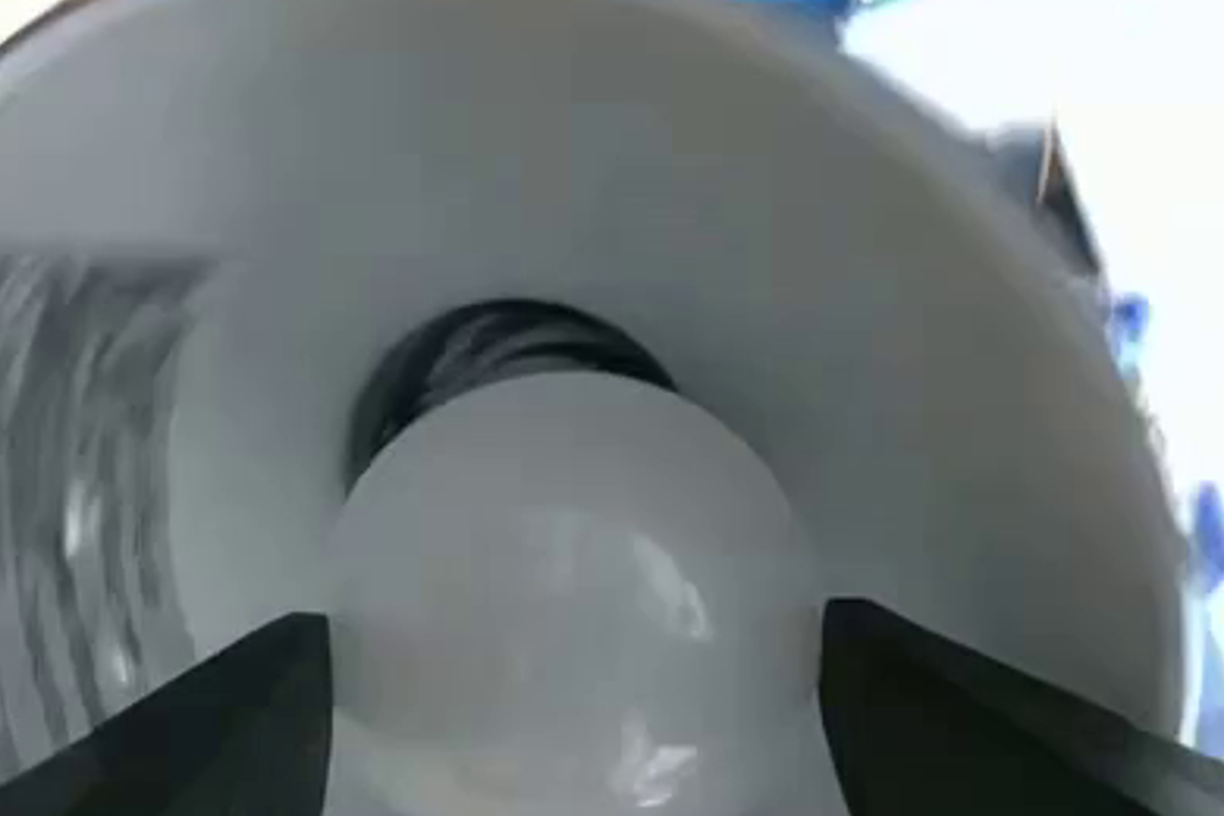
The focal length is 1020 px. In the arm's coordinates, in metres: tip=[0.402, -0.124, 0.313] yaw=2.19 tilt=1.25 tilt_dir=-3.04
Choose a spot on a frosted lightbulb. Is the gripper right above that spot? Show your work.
Frosted lightbulb: at (563, 579)
Spot straight below the gripper: (585, 643)
Gap right in the picture: about -0.010 m
Gap up in the picture: about 0.002 m
Picture right, in the arm's axes = (cos(yaw), sin(yaw)) = (cos(2.19), sin(2.19)) = (-0.580, 0.814)
Picture up, in the arm's axes = (-sin(yaw), cos(yaw)) = (-0.814, -0.580)
Move = gap right * picture right + gap up * picture up = -0.010 * (-0.580, 0.814) + 0.002 * (-0.814, -0.580) = (0.004, -0.009) m
New position = tip + move = (0.402, -0.124) + (0.004, -0.009) = (0.406, -0.133) m
Length of the move = sqrt(0.004^2 + (-0.009)^2) = 0.010 m
Lined up (within 0.02 m)? 0.010 < 0.02, so yes
